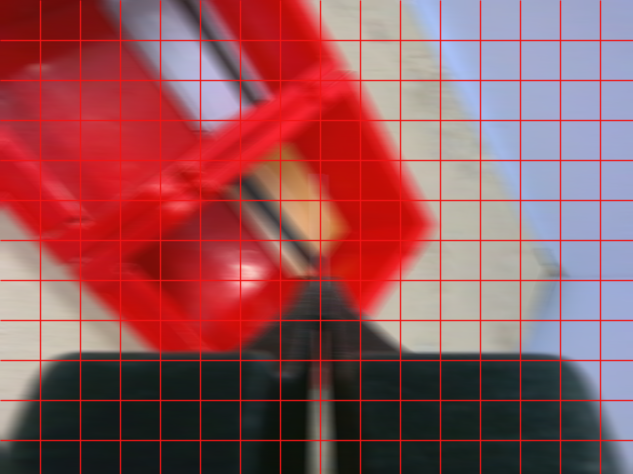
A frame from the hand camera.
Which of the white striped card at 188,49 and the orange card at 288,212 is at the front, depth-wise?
The white striped card.
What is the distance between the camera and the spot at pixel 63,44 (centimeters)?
20.8 cm.
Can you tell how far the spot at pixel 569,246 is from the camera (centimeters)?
54.0 cm.
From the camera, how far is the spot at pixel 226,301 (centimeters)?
25.3 cm.
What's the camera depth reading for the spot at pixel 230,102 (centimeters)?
25.5 cm.
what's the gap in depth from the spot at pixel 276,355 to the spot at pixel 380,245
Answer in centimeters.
19.4 cm.
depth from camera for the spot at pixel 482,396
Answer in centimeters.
3.2 cm.
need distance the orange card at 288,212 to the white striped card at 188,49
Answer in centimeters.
12.2 cm.
